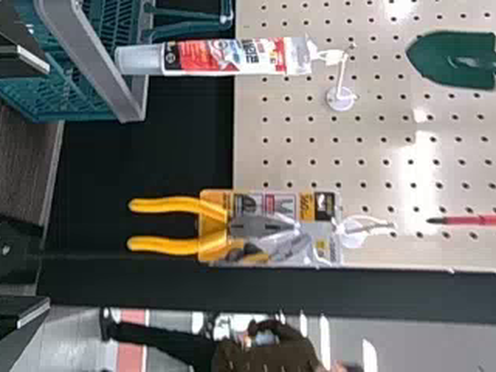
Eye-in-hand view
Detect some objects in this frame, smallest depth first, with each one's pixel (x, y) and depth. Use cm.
- pliers with yellow handles: [239, 227]; 30.6 cm
- white glue tube: [290, 56]; 35.2 cm

